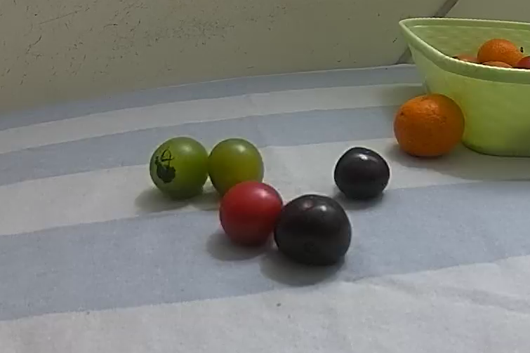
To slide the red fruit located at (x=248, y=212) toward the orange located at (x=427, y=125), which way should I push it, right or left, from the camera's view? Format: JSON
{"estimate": "right"}
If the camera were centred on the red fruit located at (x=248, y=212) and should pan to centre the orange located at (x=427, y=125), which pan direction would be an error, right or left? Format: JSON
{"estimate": "left"}
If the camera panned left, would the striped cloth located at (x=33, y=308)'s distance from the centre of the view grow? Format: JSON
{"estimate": "no"}
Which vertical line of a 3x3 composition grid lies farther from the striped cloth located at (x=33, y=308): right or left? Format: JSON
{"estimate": "right"}
